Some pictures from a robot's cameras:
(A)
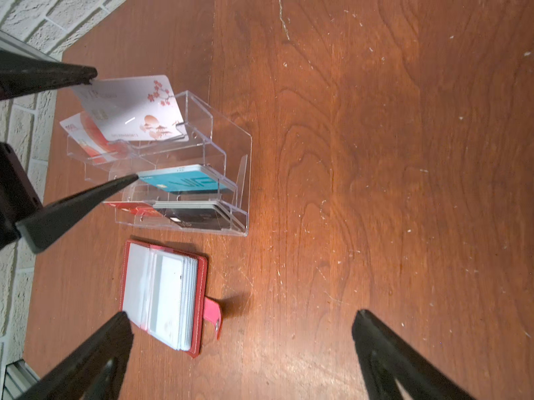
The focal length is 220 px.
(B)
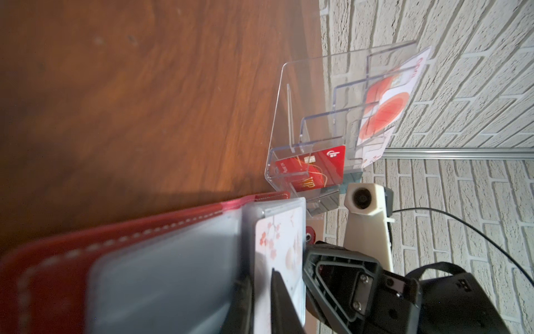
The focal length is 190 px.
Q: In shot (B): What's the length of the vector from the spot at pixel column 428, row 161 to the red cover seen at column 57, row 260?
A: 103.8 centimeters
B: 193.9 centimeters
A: A: 103.8 centimeters
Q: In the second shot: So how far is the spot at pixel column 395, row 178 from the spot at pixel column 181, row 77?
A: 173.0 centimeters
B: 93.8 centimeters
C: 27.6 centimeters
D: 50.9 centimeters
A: B: 93.8 centimeters
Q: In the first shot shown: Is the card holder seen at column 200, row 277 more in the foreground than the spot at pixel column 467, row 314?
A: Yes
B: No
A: B: No
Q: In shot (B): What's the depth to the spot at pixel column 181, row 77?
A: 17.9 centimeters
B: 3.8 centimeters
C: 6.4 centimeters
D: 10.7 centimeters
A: C: 6.4 centimeters
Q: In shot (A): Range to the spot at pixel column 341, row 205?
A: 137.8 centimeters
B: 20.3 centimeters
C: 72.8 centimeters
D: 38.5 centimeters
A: B: 20.3 centimeters
